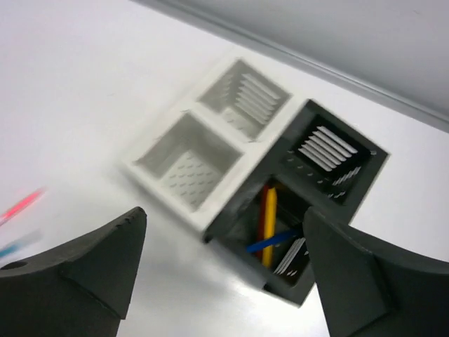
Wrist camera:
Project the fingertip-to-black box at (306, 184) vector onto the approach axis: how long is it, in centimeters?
8.8 cm

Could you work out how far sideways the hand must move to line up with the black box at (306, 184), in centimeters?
Right 8.0 cm

